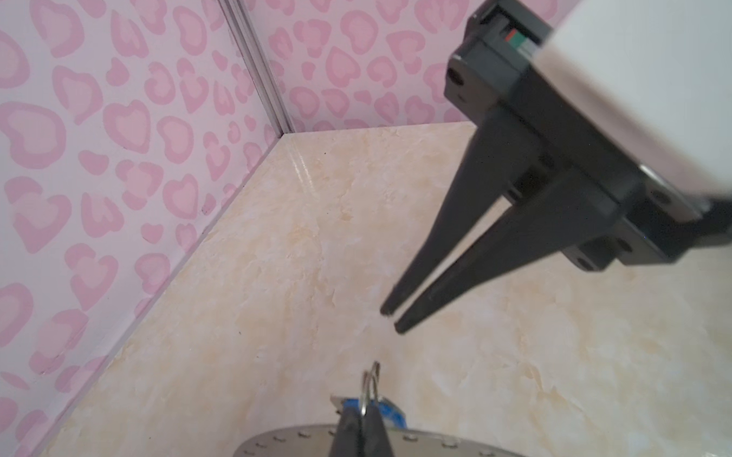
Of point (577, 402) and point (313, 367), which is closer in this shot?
point (577, 402)

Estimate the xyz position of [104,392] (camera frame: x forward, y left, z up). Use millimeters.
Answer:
(444, 319, -187)

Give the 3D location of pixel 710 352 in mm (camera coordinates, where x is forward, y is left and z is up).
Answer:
(315, -290, -97)

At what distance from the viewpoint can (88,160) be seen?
18.70 inches

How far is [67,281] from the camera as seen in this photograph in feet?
1.506

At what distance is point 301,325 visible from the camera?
439mm

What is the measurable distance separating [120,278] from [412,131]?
20.54 inches

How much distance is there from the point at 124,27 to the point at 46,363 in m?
0.431

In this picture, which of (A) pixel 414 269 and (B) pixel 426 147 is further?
(B) pixel 426 147

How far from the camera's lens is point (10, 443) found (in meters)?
0.415

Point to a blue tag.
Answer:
(389, 408)

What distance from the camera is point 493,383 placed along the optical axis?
34.0cm

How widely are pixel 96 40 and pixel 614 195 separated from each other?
2.011ft

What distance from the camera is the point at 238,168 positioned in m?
0.726

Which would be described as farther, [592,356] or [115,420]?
[115,420]

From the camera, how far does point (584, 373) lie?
328 millimetres

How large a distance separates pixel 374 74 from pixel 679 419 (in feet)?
2.082

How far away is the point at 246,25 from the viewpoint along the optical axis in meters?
0.690
